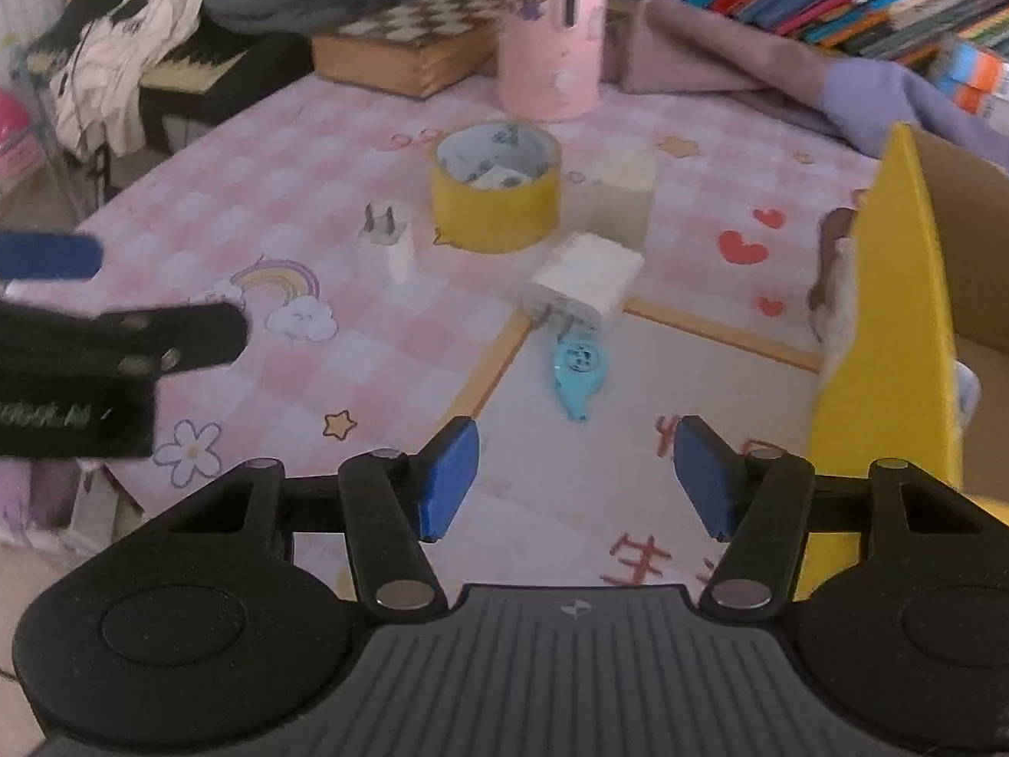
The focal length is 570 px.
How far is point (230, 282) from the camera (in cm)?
30.4
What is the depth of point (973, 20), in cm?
47.1
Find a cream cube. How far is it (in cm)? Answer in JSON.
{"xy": [626, 181], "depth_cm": 30.9}
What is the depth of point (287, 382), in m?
0.258
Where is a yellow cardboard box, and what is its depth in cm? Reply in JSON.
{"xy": [891, 317], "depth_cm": 19.2}
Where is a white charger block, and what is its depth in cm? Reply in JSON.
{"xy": [592, 279], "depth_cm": 28.8}
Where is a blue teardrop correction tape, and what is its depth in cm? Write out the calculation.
Position in the image: (576, 371)
Endpoints: (552, 373), (606, 373)
Span in the image = 606 − 552 = 54 px
True span ≈ 2.5 cm
Depth = focal length × true span ÷ span in the image = 570 × 2.5 ÷ 54 = 26.4 cm
